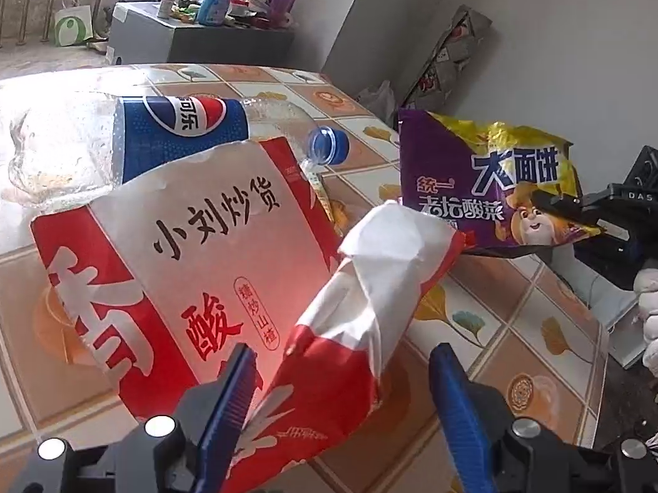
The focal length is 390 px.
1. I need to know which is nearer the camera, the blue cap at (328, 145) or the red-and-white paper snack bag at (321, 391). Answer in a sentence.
The closer one is the red-and-white paper snack bag.
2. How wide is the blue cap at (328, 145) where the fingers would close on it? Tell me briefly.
Around 3.3 cm across.
